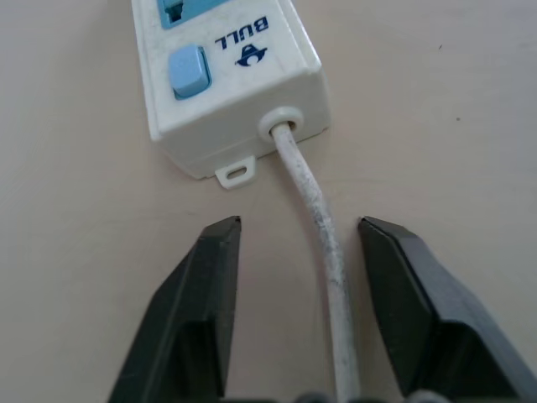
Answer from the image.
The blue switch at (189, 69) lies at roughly 10 cm from the camera.
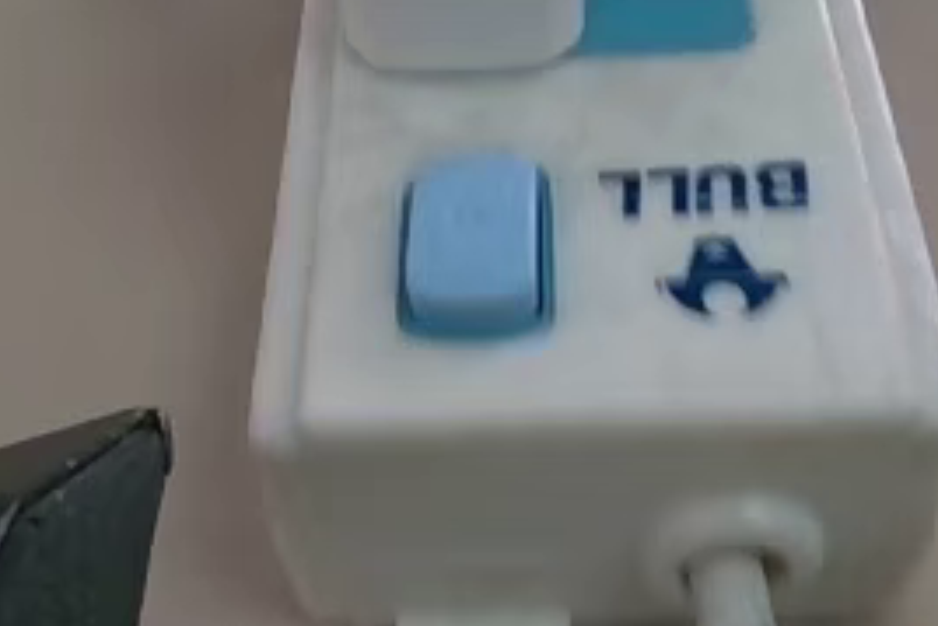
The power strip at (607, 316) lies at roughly 11 cm from the camera.
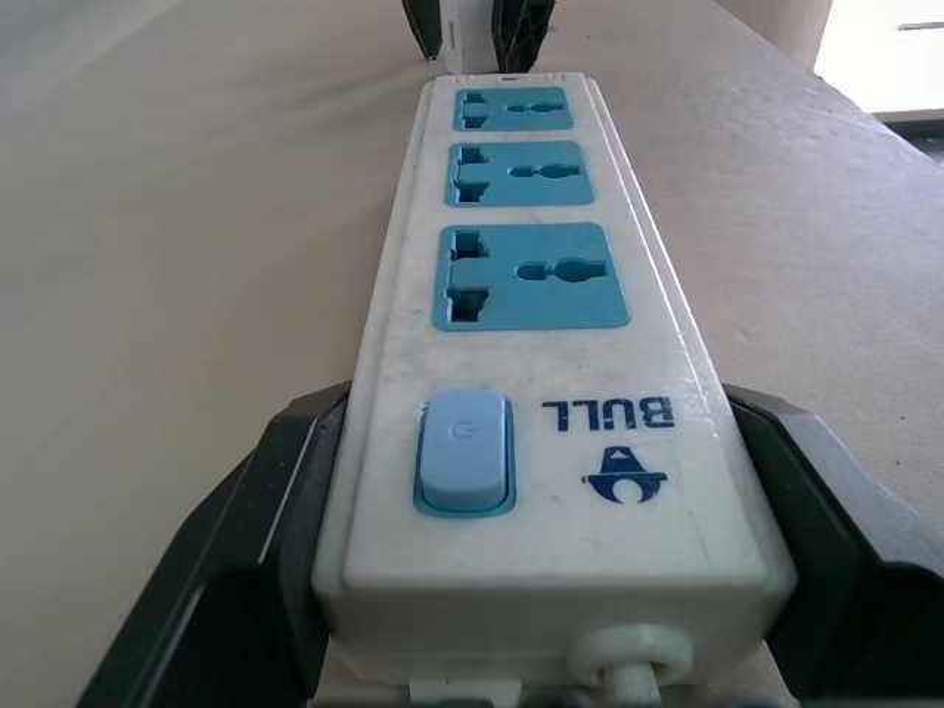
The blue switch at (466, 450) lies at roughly 7 cm from the camera.
